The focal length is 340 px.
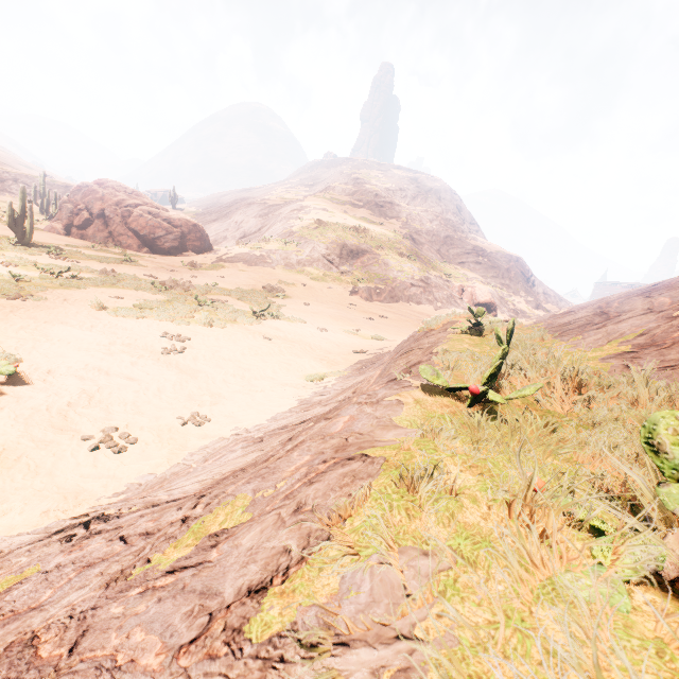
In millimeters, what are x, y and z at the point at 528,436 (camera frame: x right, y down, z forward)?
(873, 447, 1564)

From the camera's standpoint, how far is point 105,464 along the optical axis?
434 centimetres

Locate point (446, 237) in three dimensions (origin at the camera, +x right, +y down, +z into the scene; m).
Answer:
(17.58, -16.88, 55.97)

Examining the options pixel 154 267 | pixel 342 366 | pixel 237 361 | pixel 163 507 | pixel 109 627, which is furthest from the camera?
pixel 154 267

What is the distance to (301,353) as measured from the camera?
10883mm

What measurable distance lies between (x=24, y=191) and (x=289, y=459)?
907 inches

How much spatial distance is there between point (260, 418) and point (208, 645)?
499 centimetres

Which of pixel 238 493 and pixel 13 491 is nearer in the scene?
pixel 238 493

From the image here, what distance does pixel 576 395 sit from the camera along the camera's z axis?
2475 millimetres

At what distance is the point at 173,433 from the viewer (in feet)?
17.2

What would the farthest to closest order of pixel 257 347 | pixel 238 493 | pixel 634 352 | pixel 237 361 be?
1. pixel 257 347
2. pixel 237 361
3. pixel 634 352
4. pixel 238 493

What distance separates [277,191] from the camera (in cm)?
6444

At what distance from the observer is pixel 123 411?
5.68 meters

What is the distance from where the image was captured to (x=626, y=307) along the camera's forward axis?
232 inches

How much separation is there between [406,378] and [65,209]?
109 ft

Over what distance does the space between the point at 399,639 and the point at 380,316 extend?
70.5 feet

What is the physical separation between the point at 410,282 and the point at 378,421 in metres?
31.3

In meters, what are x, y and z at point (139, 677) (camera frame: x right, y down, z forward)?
(-0.46, 0.78, 0.78)

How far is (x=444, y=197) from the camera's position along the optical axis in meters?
66.8

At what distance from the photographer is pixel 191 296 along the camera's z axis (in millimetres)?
15523

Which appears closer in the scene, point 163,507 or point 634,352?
point 163,507

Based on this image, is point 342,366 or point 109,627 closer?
point 109,627

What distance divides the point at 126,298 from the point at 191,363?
257 inches
